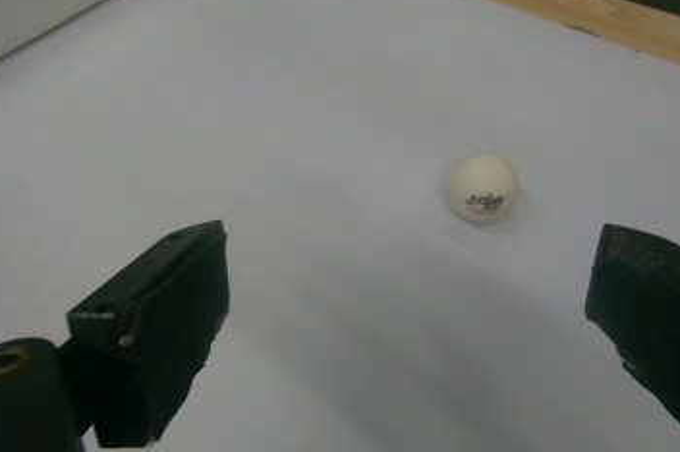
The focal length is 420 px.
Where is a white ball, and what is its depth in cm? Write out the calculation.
Location: (483, 182)
Endpoints: (449, 186), (518, 186)
Size in the image = 518 - 449 = 69 px
Actual size ≈ 3.7 cm
Distance from the camera = focal length * actual size / size in the image = 420 * 3.7 / 69 = 22.5 cm
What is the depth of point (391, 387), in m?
0.206
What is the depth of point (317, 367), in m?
0.212
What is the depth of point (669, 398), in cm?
7.1
